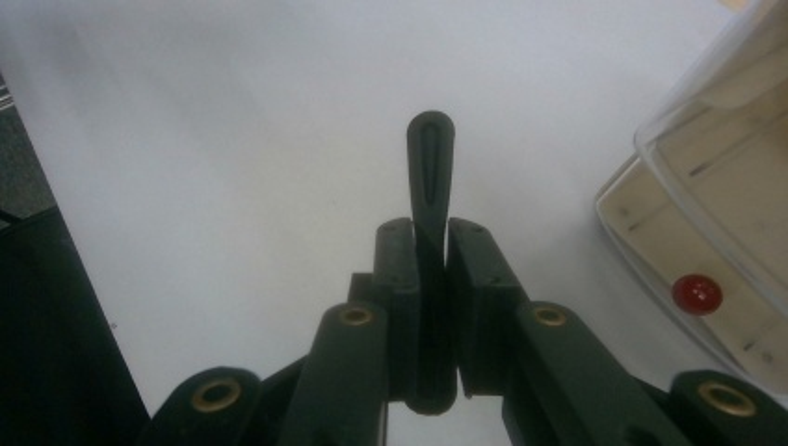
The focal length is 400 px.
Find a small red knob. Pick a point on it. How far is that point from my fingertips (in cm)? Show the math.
Where the fingertips would meet: pixel (425, 254), depth ≈ 11.2 cm
Small red knob: pixel (696, 290), depth ≈ 16.6 cm
Ahead = object depth − fingertip depth = 16.6 − 11.2 = 5.4 cm
Right of the fingertips ≈ 11.7 cm
Down from the fingertips ≈ 1.9 cm
Straight-line distance = √(ahead² + right² + down²) = √(5.4² + 11.7² + 1.9²) = 13.0 cm
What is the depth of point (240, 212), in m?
0.244
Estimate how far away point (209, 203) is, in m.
0.246
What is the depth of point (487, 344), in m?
0.076
